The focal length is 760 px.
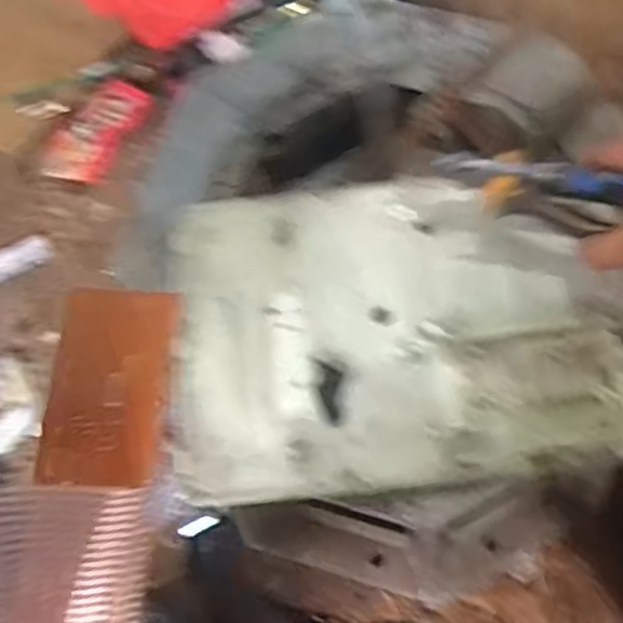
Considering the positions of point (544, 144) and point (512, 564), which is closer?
point (544, 144)

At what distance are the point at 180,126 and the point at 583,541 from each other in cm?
58.0

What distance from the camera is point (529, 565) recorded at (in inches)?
31.39

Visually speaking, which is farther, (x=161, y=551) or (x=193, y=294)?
(x=161, y=551)

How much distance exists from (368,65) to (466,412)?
11.50 inches

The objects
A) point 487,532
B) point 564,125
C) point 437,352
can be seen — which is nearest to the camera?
point 437,352

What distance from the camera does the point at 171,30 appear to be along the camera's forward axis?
0.897 metres

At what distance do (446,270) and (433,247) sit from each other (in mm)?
19

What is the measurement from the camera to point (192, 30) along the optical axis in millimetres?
899

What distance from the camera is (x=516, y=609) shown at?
790mm

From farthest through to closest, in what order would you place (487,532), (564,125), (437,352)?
(487,532)
(564,125)
(437,352)

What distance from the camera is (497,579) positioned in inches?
31.23

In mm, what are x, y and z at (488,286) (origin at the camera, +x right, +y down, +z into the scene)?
(125, -18, 524)

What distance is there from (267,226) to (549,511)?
1.579 ft

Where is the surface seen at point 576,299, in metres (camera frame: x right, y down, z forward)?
(0.183, -0.008, 0.512)

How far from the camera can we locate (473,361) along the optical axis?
0.498 meters

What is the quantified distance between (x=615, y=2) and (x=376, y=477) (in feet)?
1.860

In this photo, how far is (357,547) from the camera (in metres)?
0.812

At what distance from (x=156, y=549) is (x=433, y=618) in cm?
30.3

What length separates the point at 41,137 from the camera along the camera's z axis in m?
1.016

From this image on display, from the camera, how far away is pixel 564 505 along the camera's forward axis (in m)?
0.813

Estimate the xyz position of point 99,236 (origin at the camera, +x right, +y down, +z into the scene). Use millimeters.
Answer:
(-270, -97, 1004)

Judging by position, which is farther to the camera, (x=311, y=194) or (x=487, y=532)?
(x=487, y=532)
